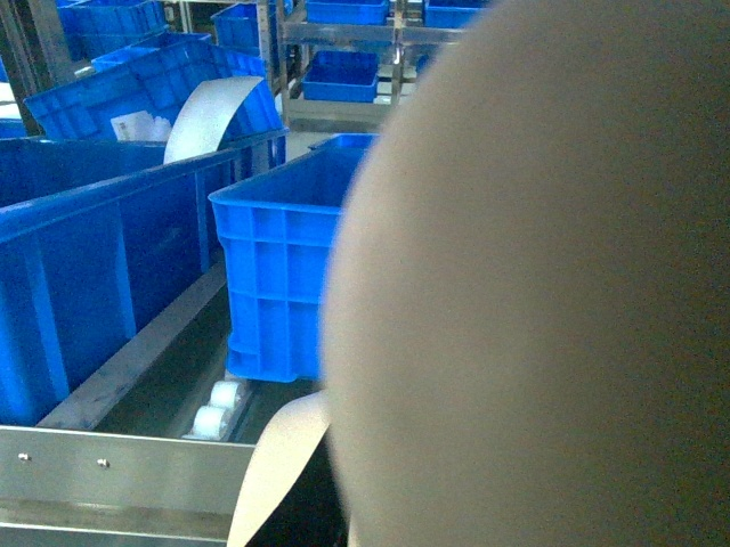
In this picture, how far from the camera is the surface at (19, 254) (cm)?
around 31.0 cm
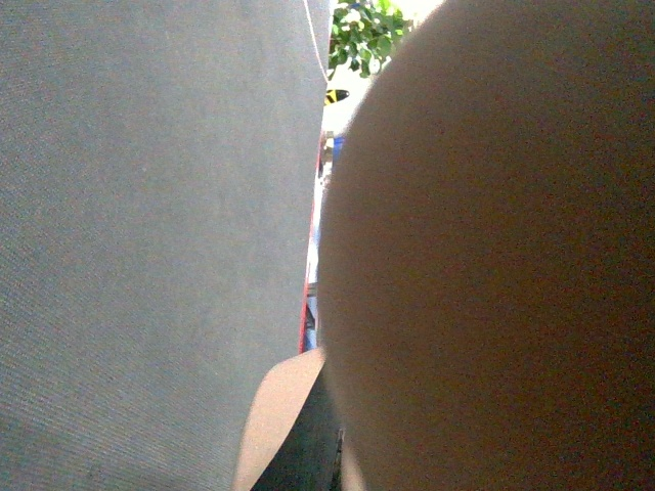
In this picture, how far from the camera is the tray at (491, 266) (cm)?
around 4.6 cm
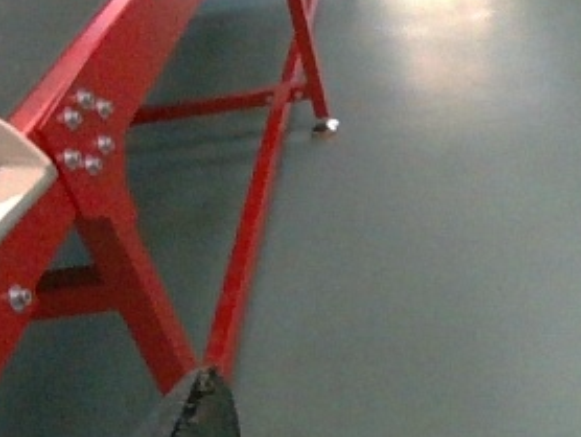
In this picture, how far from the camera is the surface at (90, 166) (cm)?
around 83.3 cm
